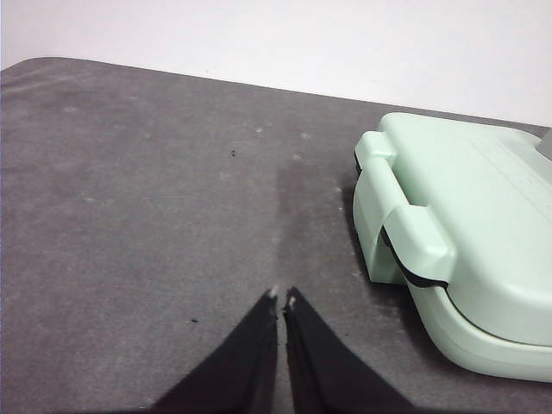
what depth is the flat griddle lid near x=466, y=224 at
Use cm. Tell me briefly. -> The flat griddle lid near x=466, y=224 has a depth from the camera of 23.2 centimeters.
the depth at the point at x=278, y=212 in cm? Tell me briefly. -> The camera is separated from the point at x=278, y=212 by 36.7 centimeters.
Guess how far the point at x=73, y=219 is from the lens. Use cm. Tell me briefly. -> From the viewpoint of this photo, the point at x=73, y=219 is 31.5 centimeters away.
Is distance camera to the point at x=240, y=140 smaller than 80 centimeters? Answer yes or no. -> yes
